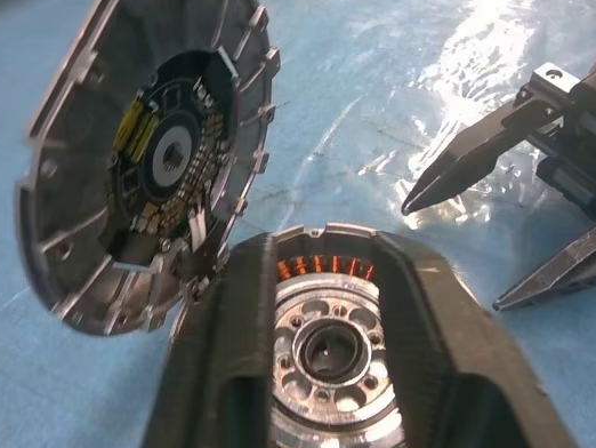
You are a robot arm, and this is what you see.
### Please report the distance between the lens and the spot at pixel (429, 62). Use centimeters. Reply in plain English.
The z-distance from the camera to the spot at pixel (429, 62) is 32.1 cm.

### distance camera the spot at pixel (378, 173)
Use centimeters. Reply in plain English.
The distance between the lens and the spot at pixel (378, 173) is 23.6 cm.

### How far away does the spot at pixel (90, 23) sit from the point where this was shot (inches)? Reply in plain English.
The distance between the lens and the spot at pixel (90, 23) is 3.0 in.

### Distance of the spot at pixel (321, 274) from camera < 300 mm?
Yes

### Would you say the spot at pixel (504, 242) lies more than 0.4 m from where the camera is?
No

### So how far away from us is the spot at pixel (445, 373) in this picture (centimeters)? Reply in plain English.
In camera coordinates, the spot at pixel (445, 373) has a depth of 6.1 cm.

